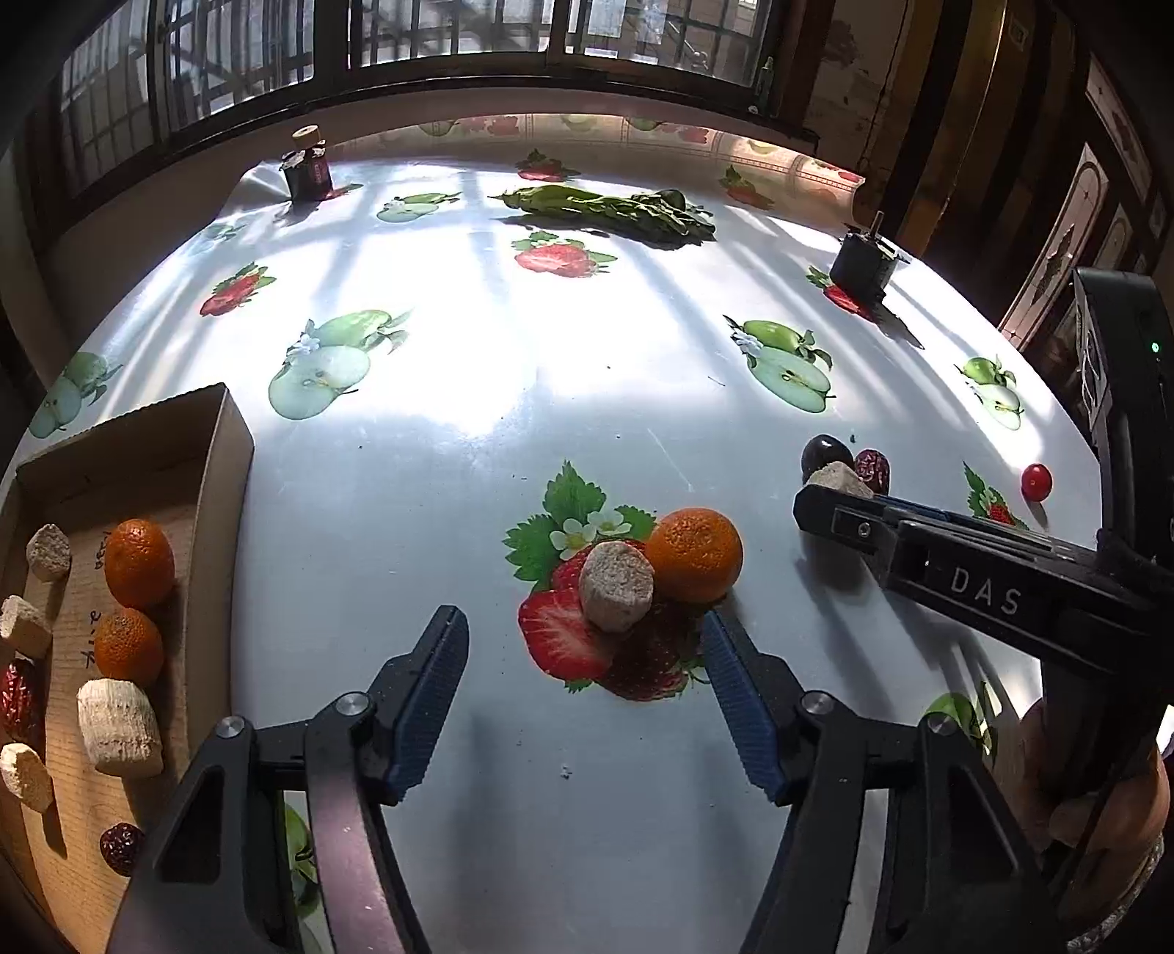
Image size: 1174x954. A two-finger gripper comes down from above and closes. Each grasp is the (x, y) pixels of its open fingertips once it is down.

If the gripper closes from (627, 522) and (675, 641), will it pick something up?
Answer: Yes

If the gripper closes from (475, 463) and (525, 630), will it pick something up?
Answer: No

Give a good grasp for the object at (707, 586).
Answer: [[630, 511], [682, 647]]

